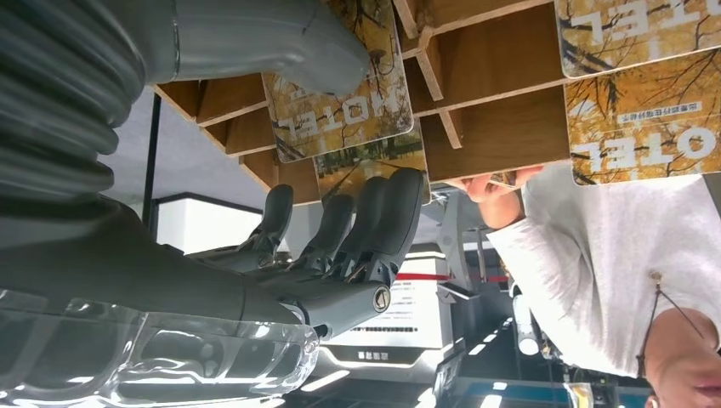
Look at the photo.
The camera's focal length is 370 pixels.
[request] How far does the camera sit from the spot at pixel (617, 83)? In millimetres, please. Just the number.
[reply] 127
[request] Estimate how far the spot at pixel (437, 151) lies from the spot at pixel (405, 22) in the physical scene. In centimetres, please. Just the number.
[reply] 5.9
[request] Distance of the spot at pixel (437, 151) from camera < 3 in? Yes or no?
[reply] no
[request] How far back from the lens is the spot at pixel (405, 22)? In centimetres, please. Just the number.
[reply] 11.3
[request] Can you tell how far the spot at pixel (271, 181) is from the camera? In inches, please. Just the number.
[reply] 7.5
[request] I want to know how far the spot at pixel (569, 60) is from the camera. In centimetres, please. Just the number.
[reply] 10.0
